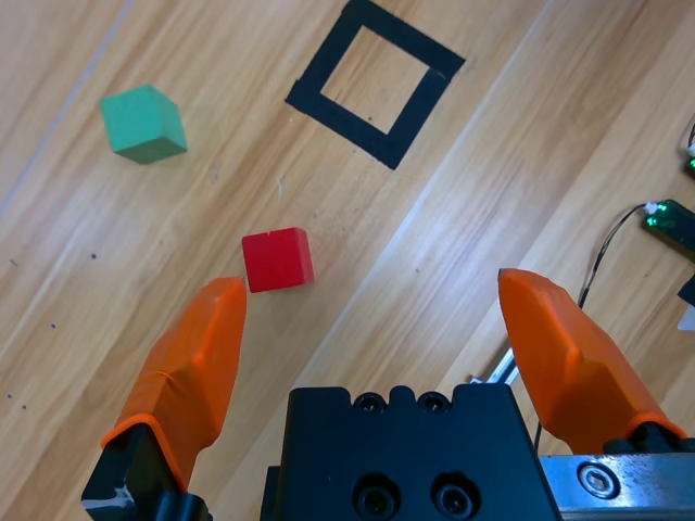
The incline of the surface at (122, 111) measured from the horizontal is 1°.
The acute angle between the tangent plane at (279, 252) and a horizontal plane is 5°.
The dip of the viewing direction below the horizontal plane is 86°.
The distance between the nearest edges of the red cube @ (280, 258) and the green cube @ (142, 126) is 9.2 cm.
